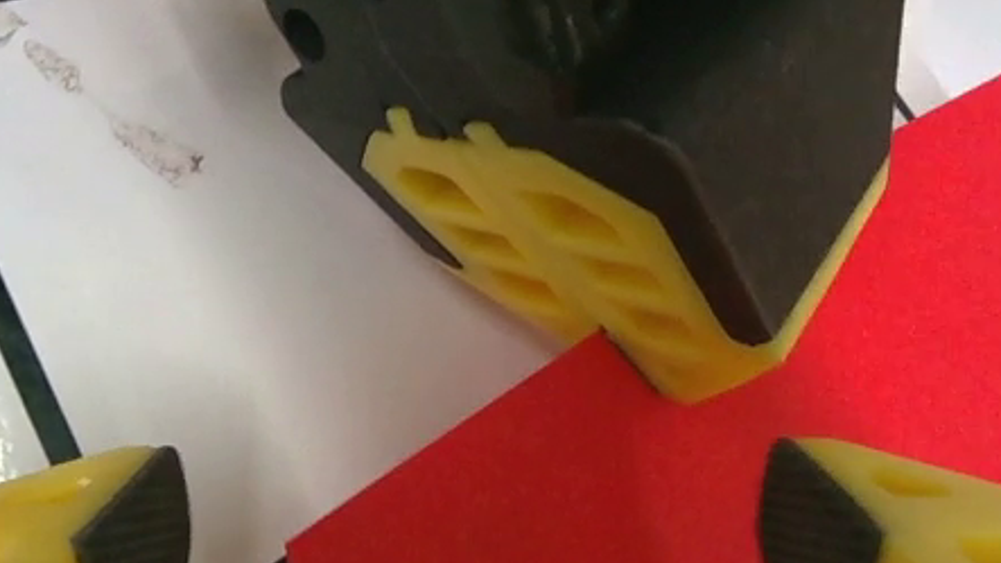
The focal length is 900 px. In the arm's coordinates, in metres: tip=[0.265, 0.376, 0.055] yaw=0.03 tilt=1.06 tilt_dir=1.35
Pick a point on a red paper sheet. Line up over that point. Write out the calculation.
Red paper sheet: at (563, 548)
Spot straight below the gripper: (388, 533)
Error right in the picture ≈ 0.024 m
Error up in the picture ≈ -0.002 m
Picture right, in the arm's axes = (cos(yaw), sin(yaw)) = (cos(0.03), sin(0.03)) = (1.000, 0.030)
Picture up, in the arm's axes = (-sin(yaw), cos(yaw)) = (-0.030, 1.000)
Move = error right × picture right + error up × picture up = 0.024 × (1.000, 0.030) + (-0.002) × (-0.030, 1.000) = (0.024, -0.001) m
Goal = tip + move = (0.265, 0.376) + (0.024, -0.001) = (0.289, 0.375) m
Distance to move = √(0.024² + (-0.001)²) = 0.024 m
Lined up before the move (within 0.02 m)? 0.024 ≥ 0.02, so no
